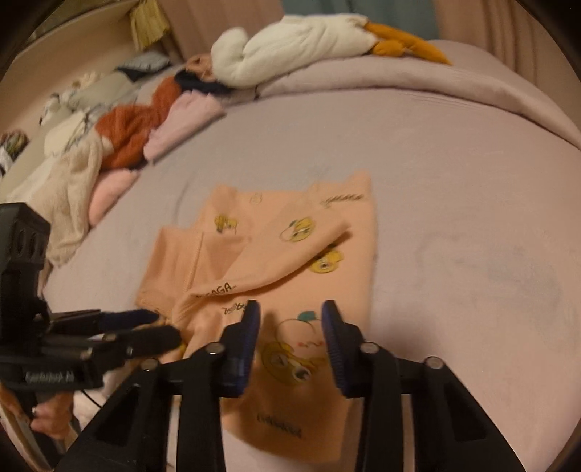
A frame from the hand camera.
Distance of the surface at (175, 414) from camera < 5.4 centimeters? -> no
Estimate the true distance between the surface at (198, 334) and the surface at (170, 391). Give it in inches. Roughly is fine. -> 3
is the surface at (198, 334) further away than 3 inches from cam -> yes
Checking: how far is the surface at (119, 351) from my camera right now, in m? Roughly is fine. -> 0.08
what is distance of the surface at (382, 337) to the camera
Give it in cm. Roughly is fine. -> 14
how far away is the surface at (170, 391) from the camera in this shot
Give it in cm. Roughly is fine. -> 6
